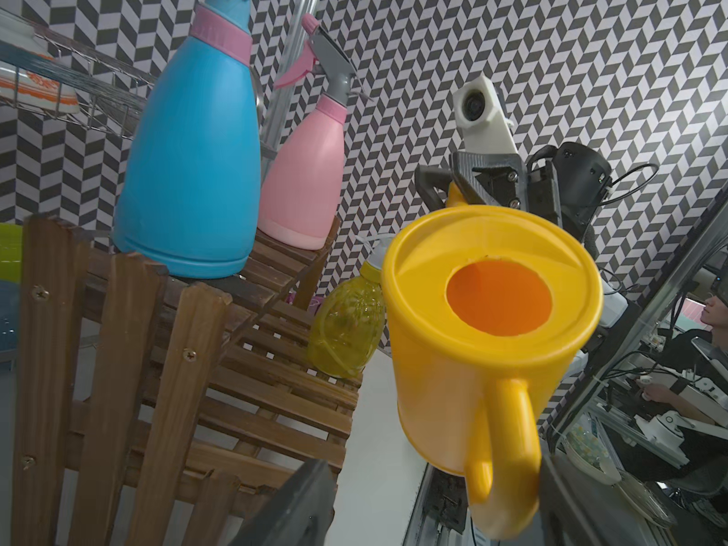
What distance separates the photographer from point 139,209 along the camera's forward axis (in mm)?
216

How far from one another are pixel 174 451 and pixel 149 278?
4.35 inches

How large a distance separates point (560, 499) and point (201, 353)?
18.8 centimetres

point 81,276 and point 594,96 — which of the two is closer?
point 81,276

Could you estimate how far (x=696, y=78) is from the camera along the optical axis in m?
0.510

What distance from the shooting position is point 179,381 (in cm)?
19.8

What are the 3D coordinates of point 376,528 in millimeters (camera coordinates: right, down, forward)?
(19, 326, 402)

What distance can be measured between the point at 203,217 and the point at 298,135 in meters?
0.156

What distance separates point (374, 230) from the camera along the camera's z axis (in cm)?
79.7

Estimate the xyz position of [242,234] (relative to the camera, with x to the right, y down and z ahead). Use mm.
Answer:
(-86, -25, 240)

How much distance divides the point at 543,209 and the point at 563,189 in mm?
84

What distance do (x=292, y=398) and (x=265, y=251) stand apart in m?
0.146

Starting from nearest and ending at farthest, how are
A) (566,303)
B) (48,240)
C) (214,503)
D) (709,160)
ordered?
(566,303) < (48,240) < (214,503) < (709,160)

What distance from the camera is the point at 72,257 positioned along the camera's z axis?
0.181m

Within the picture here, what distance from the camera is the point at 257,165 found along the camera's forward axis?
0.766 ft

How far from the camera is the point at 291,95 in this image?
818mm

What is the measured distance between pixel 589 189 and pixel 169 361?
381 mm

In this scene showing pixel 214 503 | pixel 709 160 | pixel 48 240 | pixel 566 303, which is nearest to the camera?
pixel 566 303

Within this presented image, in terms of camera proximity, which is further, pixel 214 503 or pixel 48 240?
pixel 214 503

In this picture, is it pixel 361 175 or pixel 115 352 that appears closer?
pixel 115 352

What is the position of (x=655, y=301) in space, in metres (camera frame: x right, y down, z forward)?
(0.627, 0.055, 0.569)

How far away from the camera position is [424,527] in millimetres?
420

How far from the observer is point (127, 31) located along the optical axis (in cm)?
53.7
